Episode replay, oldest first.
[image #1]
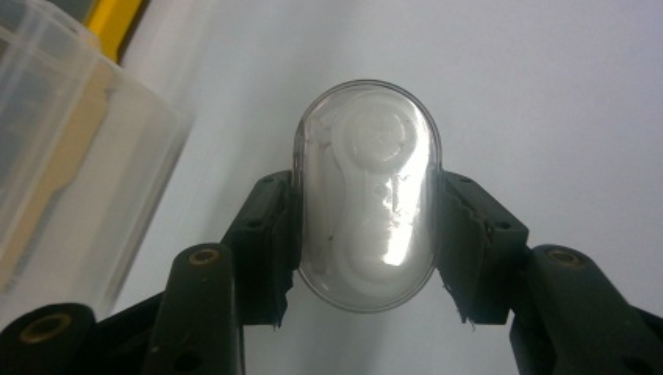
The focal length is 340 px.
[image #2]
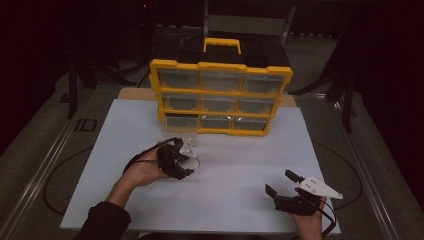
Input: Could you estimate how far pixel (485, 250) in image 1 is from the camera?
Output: 2.7 in
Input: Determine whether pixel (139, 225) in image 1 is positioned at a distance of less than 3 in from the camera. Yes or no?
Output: No
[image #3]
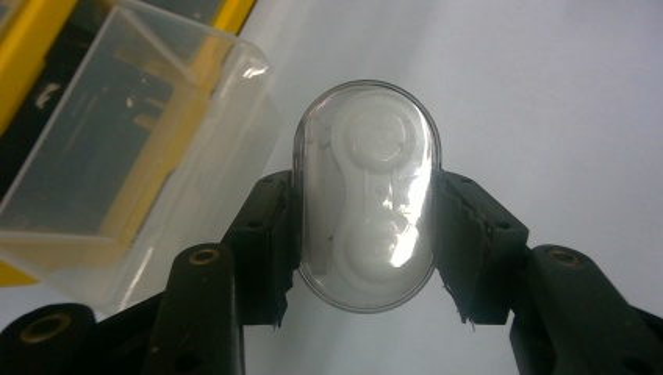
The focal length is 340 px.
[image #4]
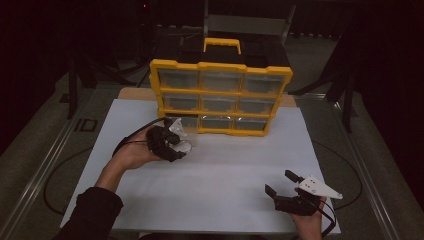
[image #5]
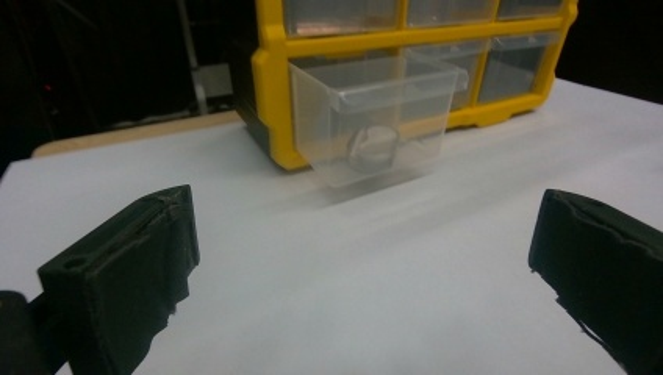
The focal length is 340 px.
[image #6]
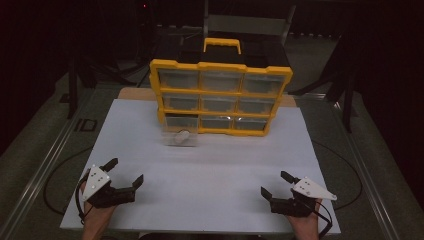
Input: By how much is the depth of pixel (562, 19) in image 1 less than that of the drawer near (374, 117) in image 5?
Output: 2.8 in
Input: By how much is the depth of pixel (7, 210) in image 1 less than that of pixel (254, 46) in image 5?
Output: 7.4 in
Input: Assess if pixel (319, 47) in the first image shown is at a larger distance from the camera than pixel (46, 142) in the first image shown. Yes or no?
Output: Yes
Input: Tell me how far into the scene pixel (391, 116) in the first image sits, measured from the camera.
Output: 3.2 in
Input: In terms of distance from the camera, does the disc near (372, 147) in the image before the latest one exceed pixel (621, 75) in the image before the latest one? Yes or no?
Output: No
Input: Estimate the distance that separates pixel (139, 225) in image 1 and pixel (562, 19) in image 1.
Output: 10.1 in
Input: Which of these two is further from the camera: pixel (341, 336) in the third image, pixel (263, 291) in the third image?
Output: Pixel (341, 336) in the third image
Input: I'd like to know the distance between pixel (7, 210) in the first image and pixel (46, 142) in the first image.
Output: 0.9 in
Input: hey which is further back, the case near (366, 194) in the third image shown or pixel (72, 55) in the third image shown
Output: Pixel (72, 55) in the third image shown
